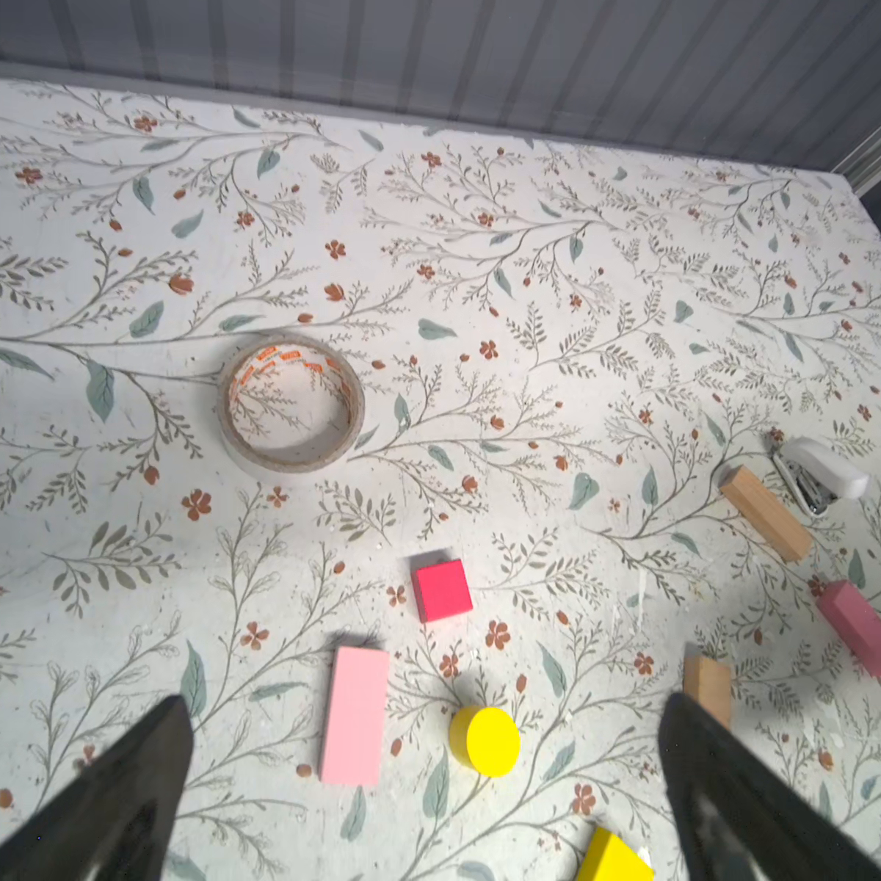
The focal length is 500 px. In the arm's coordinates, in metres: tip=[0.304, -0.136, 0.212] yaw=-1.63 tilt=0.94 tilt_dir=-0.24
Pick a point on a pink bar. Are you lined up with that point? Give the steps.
Pink bar: pixel (355, 713)
Going straight down, the gripper lands at: (331, 710)
Gap right in the picture ≈ 0.012 m
Gap up in the picture ≈ -0.001 m
Picture right, in the arm's axes = (cos(yaw), sin(yaw)) = (cos(-1.63), sin(-1.63)) = (-0.059, -0.998)
Picture up, in the arm's axes = (-sin(yaw), cos(yaw)) = (0.998, -0.059)
Move = gap right · picture right + gap up · picture up = 0.012 · (-0.059, -0.998) + (-0.001) · (0.998, -0.059) = (-0.002, -0.012) m
New position = tip + move = (0.304, -0.136) + (-0.002, -0.012) = (0.302, -0.148) m
Distance to move = √((-0.002)² + (-0.012)²) = 0.012 m
Lined up (within 0.02 m)? 0.012 < 0.02, so yes
